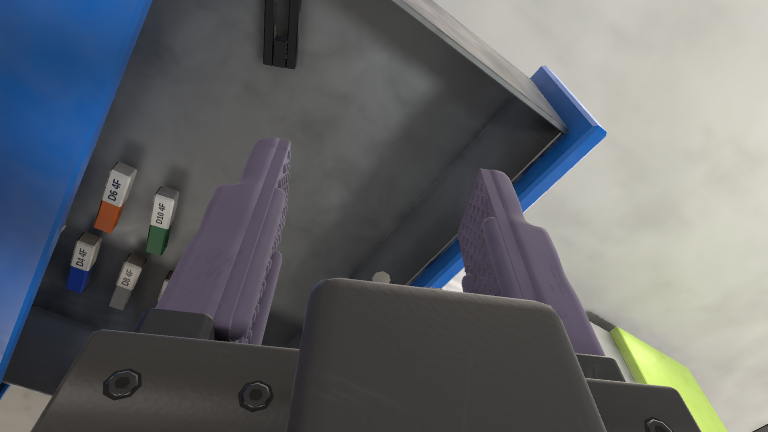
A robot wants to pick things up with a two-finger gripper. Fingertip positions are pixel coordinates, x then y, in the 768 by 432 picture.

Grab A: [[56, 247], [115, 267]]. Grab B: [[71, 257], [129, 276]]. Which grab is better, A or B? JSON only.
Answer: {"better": "A", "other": "blocked"}

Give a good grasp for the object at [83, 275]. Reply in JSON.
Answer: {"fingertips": [[66, 253], [104, 266]]}

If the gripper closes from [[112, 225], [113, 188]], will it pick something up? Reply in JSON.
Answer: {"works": false, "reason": "finger_hits_object"}

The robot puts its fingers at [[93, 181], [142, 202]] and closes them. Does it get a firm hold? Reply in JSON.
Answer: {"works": true}

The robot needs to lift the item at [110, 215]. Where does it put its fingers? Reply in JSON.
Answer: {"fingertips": [[97, 187], [137, 203]]}

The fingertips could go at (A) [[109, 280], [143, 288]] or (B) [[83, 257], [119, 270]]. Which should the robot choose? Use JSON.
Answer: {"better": "A", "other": "finger_hits_object"}

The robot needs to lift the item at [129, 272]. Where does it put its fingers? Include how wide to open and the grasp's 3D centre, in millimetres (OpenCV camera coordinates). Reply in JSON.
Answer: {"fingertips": [[111, 272], [146, 285]], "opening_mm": 43, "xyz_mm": [-331, 82, 610]}

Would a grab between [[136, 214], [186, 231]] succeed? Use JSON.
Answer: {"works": true}

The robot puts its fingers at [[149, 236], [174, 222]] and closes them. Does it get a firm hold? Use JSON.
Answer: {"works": false, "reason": "too_narrow"}

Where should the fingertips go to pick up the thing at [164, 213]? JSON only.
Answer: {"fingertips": [[144, 212], [182, 224]]}

